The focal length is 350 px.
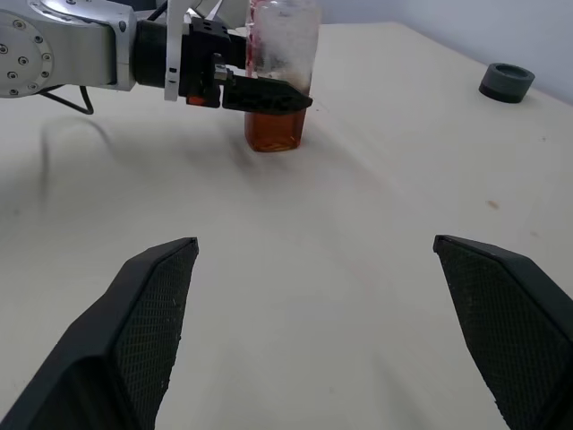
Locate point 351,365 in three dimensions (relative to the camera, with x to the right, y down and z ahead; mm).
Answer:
(40, 86, 203)

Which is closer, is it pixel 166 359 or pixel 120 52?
pixel 166 359

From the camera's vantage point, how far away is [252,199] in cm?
30.3

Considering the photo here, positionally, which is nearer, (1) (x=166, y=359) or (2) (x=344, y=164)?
(1) (x=166, y=359)

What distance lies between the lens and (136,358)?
63 millimetres

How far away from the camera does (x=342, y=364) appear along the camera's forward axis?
0.203m

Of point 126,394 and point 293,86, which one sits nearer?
point 126,394

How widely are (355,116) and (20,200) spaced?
351 millimetres

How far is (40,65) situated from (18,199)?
0.349ft

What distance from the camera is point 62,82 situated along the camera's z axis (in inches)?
10.25

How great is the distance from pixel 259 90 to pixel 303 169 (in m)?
0.087

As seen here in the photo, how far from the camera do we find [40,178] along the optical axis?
0.985ft

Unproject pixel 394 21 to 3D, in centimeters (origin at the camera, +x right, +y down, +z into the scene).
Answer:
(24.6, -42.3, 76.6)

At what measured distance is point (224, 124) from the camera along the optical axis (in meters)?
0.391

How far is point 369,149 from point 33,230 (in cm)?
31.2

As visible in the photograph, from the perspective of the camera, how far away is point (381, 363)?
8.06 inches

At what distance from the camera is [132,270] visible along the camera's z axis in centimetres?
7.5

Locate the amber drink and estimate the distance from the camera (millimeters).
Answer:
(273, 130), 340 millimeters
